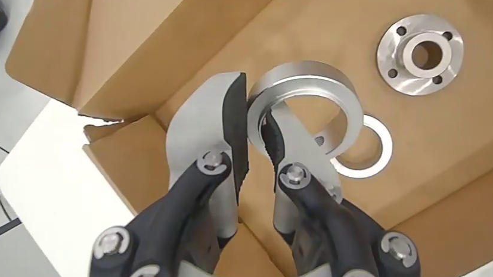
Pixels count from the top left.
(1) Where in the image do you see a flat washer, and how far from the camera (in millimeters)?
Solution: (385, 146), 207 mm
